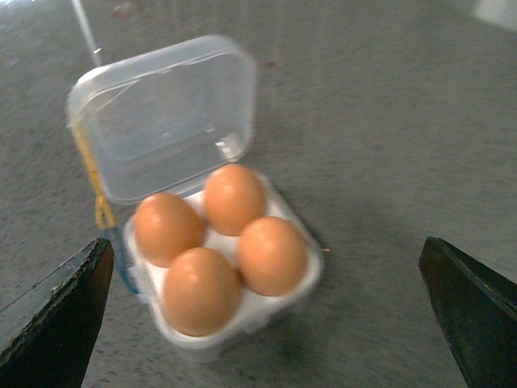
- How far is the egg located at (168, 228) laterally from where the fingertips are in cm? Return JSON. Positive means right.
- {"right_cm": -4.3}
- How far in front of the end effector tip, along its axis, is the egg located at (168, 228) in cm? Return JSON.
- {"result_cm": 9.4}
